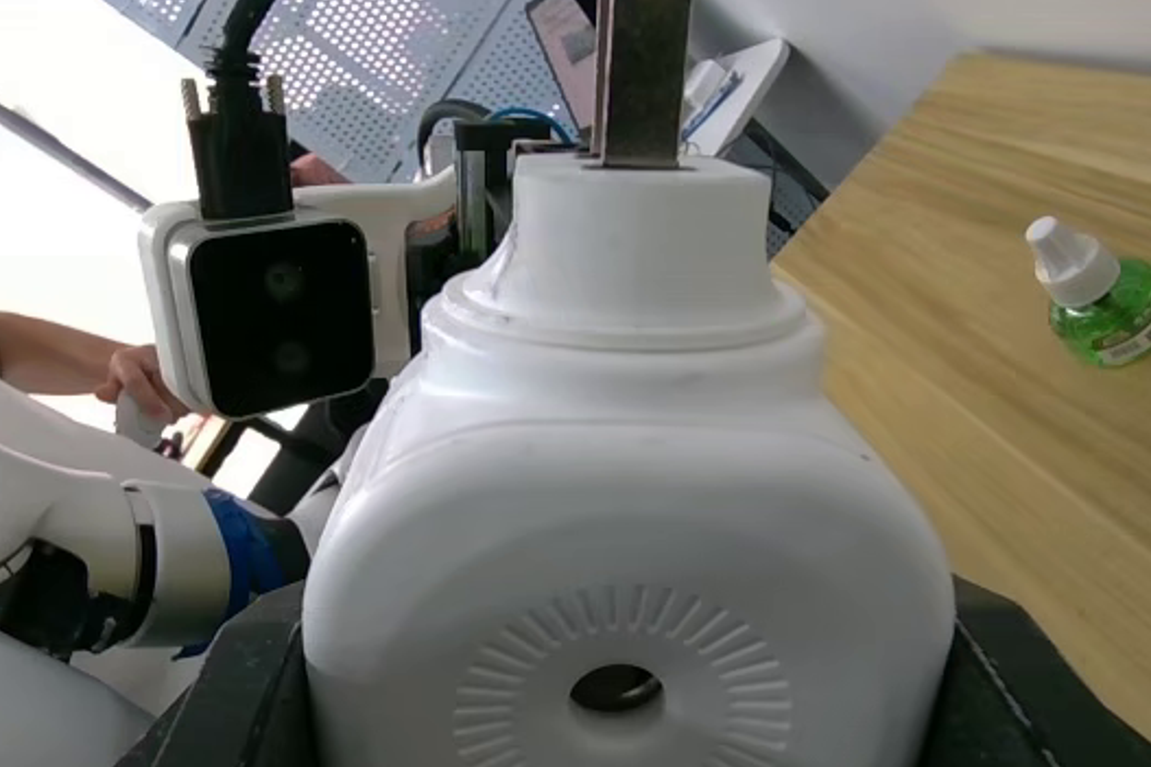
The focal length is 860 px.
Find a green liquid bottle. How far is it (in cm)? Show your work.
Pixel: (1110, 304)
Endpoints: (1069, 345), (1113, 255)
Size in pixels = √((1113 − 1069)² + (345 − 255)²) = 100 px
Actual size ≈ 4.3 cm
Distance from the camera = focal length × actual size ÷ size in pixels = 860 × 4.3 ÷ 100 = 37.0 cm
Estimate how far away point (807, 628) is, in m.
0.070
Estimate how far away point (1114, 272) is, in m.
0.355
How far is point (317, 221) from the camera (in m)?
0.185
